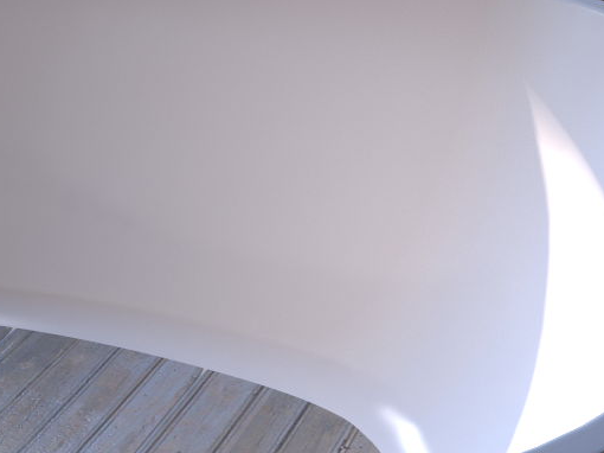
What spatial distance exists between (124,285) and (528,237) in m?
0.77

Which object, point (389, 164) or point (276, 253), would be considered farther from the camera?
point (276, 253)

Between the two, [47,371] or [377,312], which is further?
[47,371]

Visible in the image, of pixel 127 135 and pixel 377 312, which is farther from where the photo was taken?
pixel 127 135

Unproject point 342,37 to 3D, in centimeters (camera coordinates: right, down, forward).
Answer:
(6, -29, 162)

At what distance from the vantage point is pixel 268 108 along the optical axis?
1715mm

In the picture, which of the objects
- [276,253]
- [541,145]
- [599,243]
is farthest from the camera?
[276,253]

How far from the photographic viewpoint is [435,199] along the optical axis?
161 cm

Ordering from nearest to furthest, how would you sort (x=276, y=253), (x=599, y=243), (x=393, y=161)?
(x=599, y=243)
(x=393, y=161)
(x=276, y=253)

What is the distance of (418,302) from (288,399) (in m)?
0.27

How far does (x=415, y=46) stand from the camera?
1.57 metres

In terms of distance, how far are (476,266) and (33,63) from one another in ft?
2.84

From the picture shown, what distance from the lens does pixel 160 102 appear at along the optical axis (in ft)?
5.88

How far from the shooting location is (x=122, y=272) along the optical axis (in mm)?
1906

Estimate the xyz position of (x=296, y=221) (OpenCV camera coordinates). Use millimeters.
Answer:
(-9, -9, 1749)

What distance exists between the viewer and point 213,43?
1719mm

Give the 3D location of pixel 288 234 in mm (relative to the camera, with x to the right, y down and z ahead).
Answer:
(-23, 13, 1762)

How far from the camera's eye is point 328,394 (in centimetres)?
173

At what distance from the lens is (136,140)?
183 centimetres

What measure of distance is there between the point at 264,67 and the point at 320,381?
1.72ft

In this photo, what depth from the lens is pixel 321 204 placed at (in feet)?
5.64

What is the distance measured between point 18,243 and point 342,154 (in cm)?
68

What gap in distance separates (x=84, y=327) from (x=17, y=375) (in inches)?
6.1
